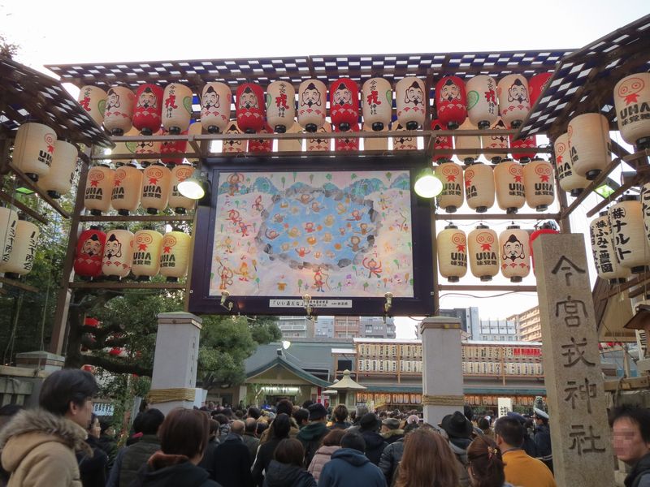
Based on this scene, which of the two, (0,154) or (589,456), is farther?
(0,154)

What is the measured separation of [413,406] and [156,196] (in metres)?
22.7

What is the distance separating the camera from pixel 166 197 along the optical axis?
32.6 ft

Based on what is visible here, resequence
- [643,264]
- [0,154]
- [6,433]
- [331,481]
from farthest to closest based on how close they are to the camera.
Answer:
[0,154] > [643,264] > [331,481] > [6,433]

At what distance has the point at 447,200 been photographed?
9344mm

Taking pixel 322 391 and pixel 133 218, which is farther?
pixel 322 391

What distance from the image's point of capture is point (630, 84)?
6426mm

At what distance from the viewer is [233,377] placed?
835 inches

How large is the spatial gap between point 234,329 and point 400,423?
1088cm

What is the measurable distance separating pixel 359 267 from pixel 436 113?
3.57m

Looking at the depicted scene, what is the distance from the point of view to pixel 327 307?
9.16 metres

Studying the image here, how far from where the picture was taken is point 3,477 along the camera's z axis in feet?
9.01

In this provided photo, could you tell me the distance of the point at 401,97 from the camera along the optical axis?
31.5 feet

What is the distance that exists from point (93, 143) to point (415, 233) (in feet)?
21.8

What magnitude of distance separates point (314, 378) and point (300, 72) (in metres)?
17.9

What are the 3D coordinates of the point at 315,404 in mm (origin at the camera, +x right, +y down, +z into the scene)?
(-123, 2124, 6520)

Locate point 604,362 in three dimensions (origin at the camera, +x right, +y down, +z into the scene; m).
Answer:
(15.83, 6.73, 27.98)

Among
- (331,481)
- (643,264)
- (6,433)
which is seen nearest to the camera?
(6,433)

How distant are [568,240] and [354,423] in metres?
5.78

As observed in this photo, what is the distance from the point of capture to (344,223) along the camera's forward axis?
968 cm

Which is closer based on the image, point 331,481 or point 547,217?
point 331,481

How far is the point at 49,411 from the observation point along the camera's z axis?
253cm

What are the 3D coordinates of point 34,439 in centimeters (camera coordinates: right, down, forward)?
(-138, 93, 235)
